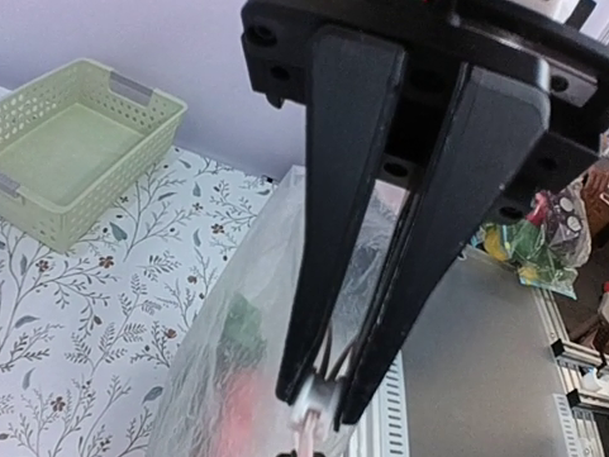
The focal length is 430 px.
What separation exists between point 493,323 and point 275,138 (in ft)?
1.593

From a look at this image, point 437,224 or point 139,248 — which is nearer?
point 437,224

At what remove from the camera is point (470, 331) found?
0.642 metres

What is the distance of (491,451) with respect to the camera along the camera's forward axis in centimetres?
48.8

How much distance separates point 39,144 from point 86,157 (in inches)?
3.01

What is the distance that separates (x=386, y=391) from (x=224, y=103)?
49.3 centimetres

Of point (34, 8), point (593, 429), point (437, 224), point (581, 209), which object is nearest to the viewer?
point (437, 224)

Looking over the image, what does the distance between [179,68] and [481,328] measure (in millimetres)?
643

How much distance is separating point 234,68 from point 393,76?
604mm

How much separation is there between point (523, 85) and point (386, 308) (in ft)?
0.172

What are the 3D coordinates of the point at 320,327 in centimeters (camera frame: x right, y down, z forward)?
(0.3, 2.0, 8.7)

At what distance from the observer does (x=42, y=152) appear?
528 mm

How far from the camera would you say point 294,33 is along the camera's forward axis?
0.302 feet

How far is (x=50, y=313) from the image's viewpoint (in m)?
0.385

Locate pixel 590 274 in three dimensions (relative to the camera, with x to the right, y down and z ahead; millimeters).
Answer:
(2274, 335, 2905)

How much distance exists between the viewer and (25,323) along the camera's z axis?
365mm

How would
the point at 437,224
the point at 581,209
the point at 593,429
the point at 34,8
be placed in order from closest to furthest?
the point at 437,224 < the point at 34,8 < the point at 593,429 < the point at 581,209

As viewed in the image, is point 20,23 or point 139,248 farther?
point 20,23

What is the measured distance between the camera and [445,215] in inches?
3.07

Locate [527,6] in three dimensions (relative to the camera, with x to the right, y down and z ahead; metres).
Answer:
(0.051, -0.052, 0.082)

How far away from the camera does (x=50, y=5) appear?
556mm

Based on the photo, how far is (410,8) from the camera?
0.274 feet

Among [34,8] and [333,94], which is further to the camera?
[34,8]
